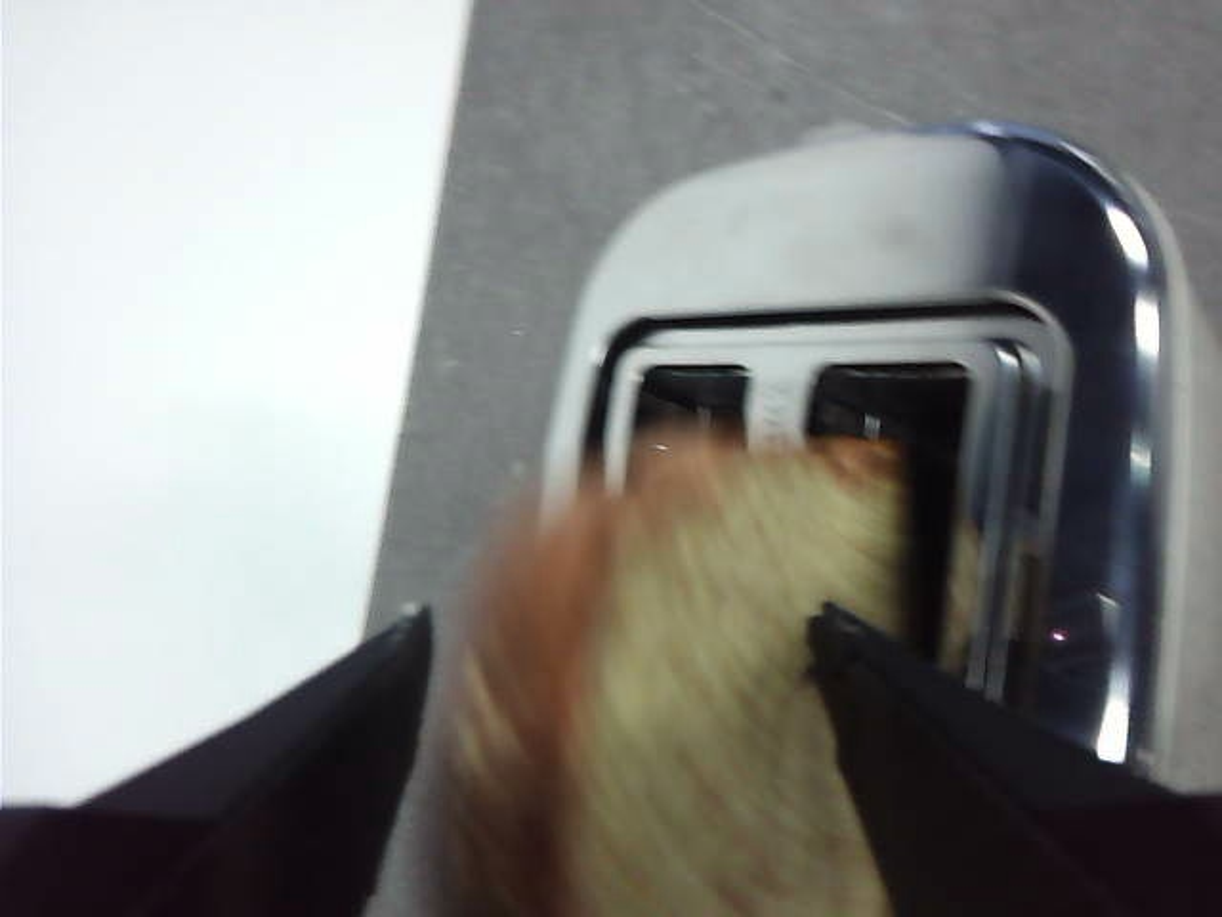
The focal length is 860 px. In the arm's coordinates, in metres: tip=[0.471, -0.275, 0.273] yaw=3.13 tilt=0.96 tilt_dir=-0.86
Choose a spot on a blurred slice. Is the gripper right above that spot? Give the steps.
Blurred slice: at (669, 690)
Going straight down, the gripper lands at: (768, 651)
Error right in the picture ~ -0.014 m
Error up in the picture ~ -0.006 m
Picture right, in the arm's axes = (cos(yaw), sin(yaw)) = (cos(3.13), sin(3.13)) = (-1.000, 0.012)
Picture up, in the arm's axes = (-sin(yaw), cos(yaw)) = (-0.012, -1.000)
Move = error right * picture right + error up * picture up = -0.014 * (-1.000, 0.012) + (-0.006) * (-0.012, -1.000) = (0.014, 0.006) m
New position = tip + move = (0.471, -0.275) + (0.014, 0.006) = (0.485, -0.269) m
Length of the move = sqrt(0.014**2 + 0.006**2) = 0.015 m
Lined up (within 0.02 m)? 0.015 < 0.02, so yes
